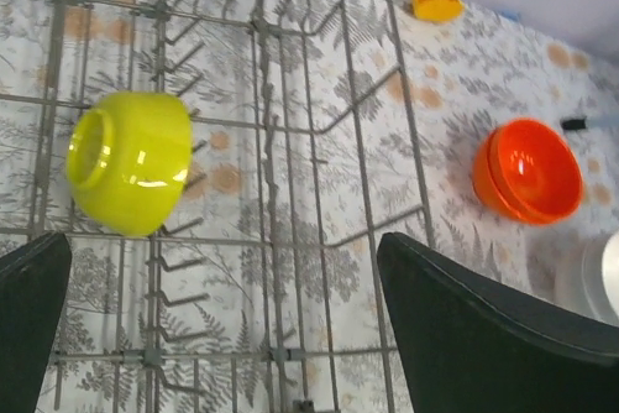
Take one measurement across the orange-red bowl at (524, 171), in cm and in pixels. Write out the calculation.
Actual size ≈ 11.1 cm
Opposite edges: (510, 122), (559, 220)
Size in pixels = √((559 - 510)² + (220 - 122)²) = 110 px
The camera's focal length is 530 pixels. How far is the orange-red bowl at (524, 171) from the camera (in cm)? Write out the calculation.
Depth = focal length · actual size / size in pixels = 530 · 11.1 / 110 = 53.5 cm
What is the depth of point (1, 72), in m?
0.463
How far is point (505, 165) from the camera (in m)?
0.563
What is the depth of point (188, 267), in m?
0.456
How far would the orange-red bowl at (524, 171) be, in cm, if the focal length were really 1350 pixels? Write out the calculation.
Depth = focal length · actual size / size in pixels = 1350 · 11.1 / 110 = 136.2 cm
